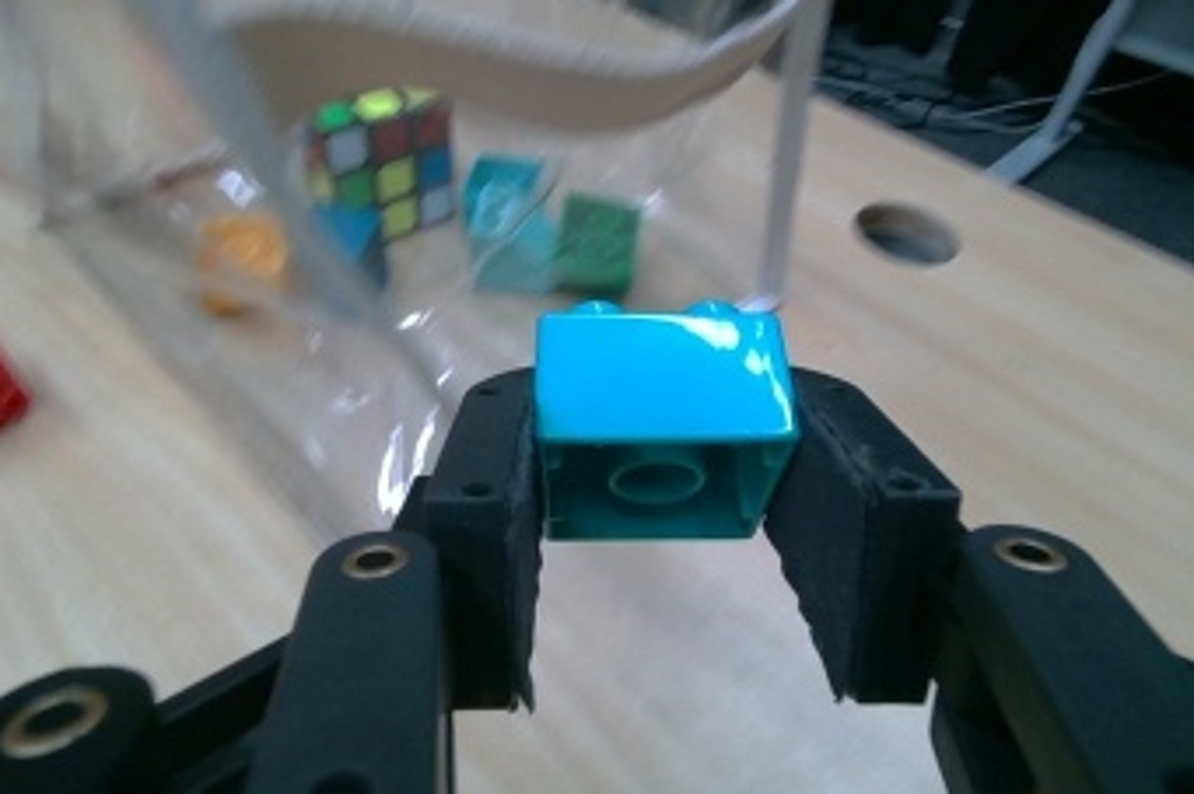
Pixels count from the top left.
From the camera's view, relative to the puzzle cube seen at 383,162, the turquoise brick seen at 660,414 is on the right.
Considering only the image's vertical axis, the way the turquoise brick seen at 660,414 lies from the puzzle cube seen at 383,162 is down.
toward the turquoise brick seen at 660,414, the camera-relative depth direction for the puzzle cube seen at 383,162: closer
